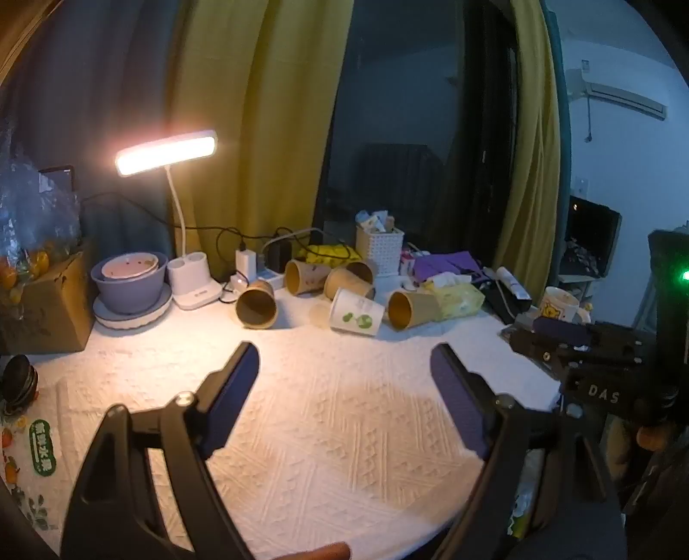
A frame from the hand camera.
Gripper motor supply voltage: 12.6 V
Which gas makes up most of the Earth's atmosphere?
Nitrogen

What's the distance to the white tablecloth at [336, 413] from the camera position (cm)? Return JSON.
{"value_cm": 28.5}

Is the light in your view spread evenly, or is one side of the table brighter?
Brighter on the left side

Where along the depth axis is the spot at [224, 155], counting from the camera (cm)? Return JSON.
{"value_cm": 44.1}

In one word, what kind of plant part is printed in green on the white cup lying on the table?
Leaves

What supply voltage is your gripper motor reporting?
12.6 V

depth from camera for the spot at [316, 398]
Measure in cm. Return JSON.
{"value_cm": 30.5}

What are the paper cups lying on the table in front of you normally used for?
Holding drinks

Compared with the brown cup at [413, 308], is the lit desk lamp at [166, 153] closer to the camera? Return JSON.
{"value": true}

